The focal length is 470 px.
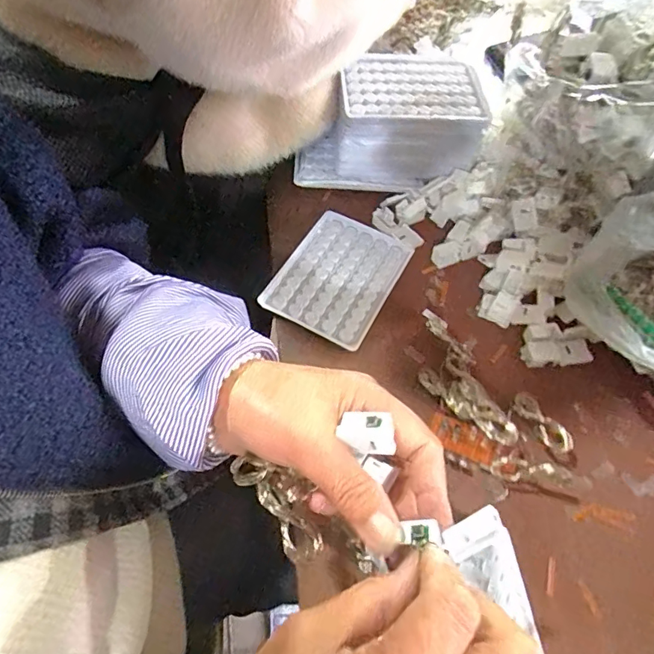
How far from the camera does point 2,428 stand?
0.647 ft

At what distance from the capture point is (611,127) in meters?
0.332

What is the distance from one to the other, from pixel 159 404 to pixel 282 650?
0.404 ft

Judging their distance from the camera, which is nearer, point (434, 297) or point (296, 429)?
point (296, 429)

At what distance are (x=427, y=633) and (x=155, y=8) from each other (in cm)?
30.7

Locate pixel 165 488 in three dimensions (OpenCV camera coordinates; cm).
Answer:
(-12.1, 12.1, 34.7)

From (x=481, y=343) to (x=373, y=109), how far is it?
0.223 meters

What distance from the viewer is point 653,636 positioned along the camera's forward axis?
293 mm

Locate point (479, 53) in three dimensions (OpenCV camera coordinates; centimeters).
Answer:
(19.1, -34.4, 58.1)

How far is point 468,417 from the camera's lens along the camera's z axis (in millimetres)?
339

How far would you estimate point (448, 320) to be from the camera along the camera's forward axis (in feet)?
1.328

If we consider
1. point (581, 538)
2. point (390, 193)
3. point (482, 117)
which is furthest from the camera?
point (390, 193)

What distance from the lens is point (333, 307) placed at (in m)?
0.399

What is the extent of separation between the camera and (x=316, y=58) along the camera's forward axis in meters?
0.300

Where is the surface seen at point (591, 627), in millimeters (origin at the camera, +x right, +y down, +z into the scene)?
(160, 182, 292)

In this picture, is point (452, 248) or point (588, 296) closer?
point (588, 296)

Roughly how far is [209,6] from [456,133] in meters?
0.252

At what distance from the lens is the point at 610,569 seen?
311 millimetres

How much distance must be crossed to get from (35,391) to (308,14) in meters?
0.235

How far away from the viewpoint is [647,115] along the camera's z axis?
12.66 inches

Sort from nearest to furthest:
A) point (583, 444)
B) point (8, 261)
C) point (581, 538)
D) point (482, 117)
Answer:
1. point (8, 261)
2. point (581, 538)
3. point (583, 444)
4. point (482, 117)

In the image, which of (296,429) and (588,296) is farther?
(588,296)

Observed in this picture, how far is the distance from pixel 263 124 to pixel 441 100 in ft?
0.541
